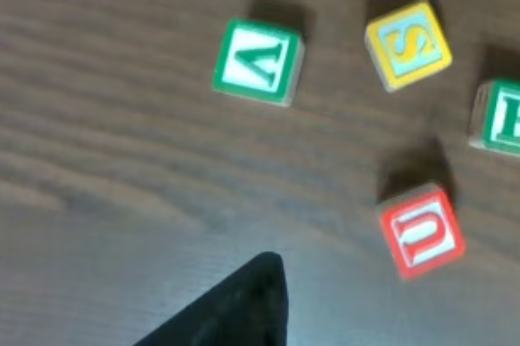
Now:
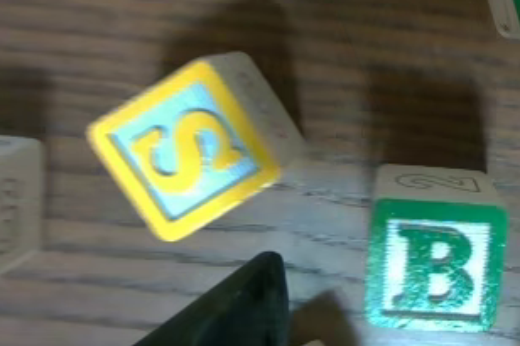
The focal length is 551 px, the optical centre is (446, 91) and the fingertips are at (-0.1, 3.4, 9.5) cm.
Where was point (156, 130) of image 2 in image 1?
[396, 32]
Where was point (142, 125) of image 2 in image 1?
[391, 28]
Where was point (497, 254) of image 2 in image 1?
out of view
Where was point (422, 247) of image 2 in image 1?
[513, 109]
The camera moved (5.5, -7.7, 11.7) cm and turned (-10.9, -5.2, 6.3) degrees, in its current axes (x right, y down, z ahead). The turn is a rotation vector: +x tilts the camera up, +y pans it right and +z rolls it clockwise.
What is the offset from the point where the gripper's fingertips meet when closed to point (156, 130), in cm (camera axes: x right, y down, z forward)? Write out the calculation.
In image 1: (396, 32)
Lens distortion: small
Without the rotation = (396, 32) rotated by (10.9, 5.2, -6.3) degrees = (433, -74)
Parallax in x = 433 - 156 = 277 px
Pixels from centre = 433 - 446 = -13 px
Depth = (focal length * move right - pixels from centre * move ahead) / parallax = (551 * 5.5 - (-13) * 11.7) / 277 = (3030.5 - (-152.1)) / 277 = 3182.6 / 277 = 11.5 cm
Right of the camera = (x - centre x) * depth / focal length = (156 - 446) * 11.5 / 551 = -6.1 cm
Down from the camera = (y - centre y) * depth / focal length = (130 - 91) * 11.5 / 551 = 0.8 cm
From the fingertips = (right, down, depth) - fingertips = (-6.1, 0.8, 11.5) - (-0.1, 3.4, 9.5) = (-6.0, -2.6, 2.0) cm
Between the fingers? no
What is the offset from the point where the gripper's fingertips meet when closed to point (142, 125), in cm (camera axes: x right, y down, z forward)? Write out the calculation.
In image 1: (391, 28)
Lens distortion: small
Without the rotation = (391, 28) rotated by (10.9, 5.2, -6.3) degrees = (427, -77)
Parallax in x = 427 - 142 = 285 px
Pixels from centre = 427 - 446 = -19 px
Depth = (focal length * move right - pixels from centre * move ahead) / parallax = (551 * 5.5 - (-19) * 11.7) / 285 = (3030.5 - (-222.3)) / 285 = 3252.8 / 285 = 11.4 cm
Right of the camera = (x - centre x) * depth / focal length = (142 - 446) * 11.4 / 551 = -6.3 cm
Down from the camera = (y - centre y) * depth / focal length = (125 - 91) * 11.4 / 551 = 0.7 cm
From the fingertips = (right, down, depth) - fingertips = (-6.3, 0.7, 11.4) - (-0.1, 3.4, 9.5) = (-6.2, -2.7, 1.9) cm
Between the fingers? no
